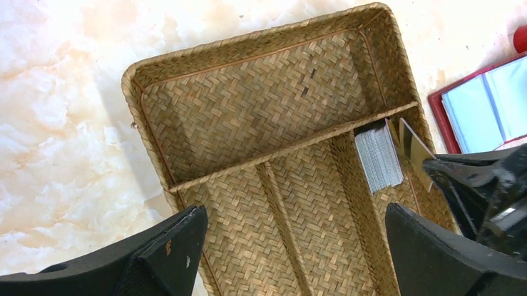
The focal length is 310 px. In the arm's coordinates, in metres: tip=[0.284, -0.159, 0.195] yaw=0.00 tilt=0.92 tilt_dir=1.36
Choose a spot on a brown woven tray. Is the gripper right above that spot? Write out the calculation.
Brown woven tray: at (250, 103)
Spot straight below the gripper: (248, 192)
Error right in the picture ≈ 0.001 m
Error up in the picture ≈ 0.092 m
Picture right, in the arm's axes = (cos(yaw), sin(yaw)) = (cos(0.00), sin(0.00)) = (1.000, 0.000)
Picture up, in the arm's axes = (-sin(yaw), cos(yaw)) = (0.000, 1.000)
Move = error right × picture right + error up × picture up = 0.001 × (1.000, 0.000) + 0.092 × (0.000, 1.000) = (0.001, 0.092) m
New position = tip + move = (0.284, -0.159) + (0.001, 0.092) = (0.285, -0.067) m
Length of the move = √(0.001² + 0.092²) = 0.092 m
Lined up (within 0.02 m)? 0.092 ≥ 0.02, so no
